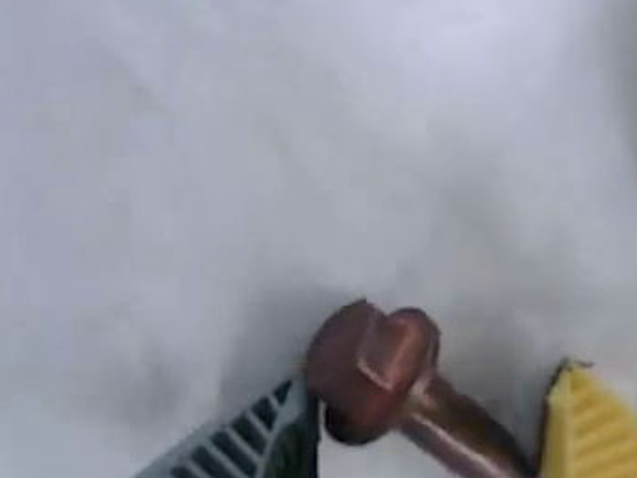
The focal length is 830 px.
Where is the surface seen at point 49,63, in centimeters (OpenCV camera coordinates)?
(-3.6, -2.4, 11.6)

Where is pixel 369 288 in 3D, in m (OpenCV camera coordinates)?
(0.008, 0.007, 0.126)

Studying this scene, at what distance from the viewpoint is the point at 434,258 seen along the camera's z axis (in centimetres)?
12.7

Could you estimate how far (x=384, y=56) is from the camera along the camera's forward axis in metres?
0.122

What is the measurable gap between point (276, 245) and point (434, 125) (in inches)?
1.16

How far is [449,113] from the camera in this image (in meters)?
0.124

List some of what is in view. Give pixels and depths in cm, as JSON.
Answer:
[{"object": "white table", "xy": [147, 80], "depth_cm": 11.8}, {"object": "copper bolt", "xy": [395, 391], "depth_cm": 11.4}]

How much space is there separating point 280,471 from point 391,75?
58mm

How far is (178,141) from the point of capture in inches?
4.71

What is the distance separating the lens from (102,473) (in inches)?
4.91

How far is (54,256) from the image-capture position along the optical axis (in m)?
0.119

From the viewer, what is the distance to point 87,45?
116 mm

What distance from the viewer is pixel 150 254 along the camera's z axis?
12.1 cm
